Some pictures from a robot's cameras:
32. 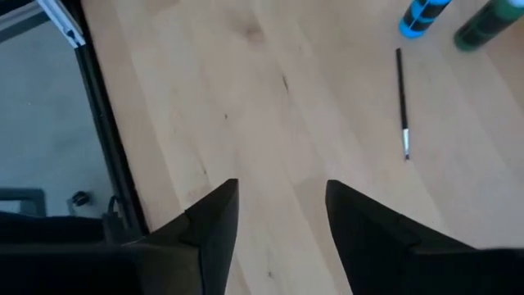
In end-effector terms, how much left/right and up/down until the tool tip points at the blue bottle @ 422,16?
6.7 inches right; 3.4 inches up
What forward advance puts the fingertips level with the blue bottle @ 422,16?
9.2 inches
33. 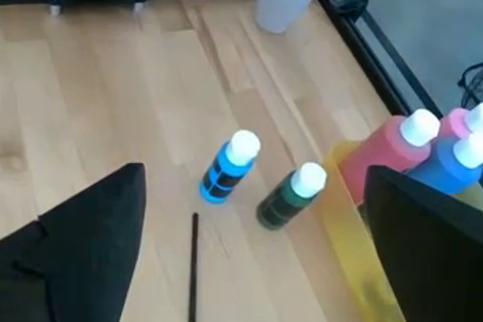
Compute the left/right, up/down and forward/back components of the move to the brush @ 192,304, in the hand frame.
1.4 inches left; 9.9 inches down; 8.7 inches forward
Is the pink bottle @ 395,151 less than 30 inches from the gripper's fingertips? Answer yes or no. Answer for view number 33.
yes
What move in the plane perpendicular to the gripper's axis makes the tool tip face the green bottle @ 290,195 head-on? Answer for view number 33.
2.2 inches right; 6.6 inches down
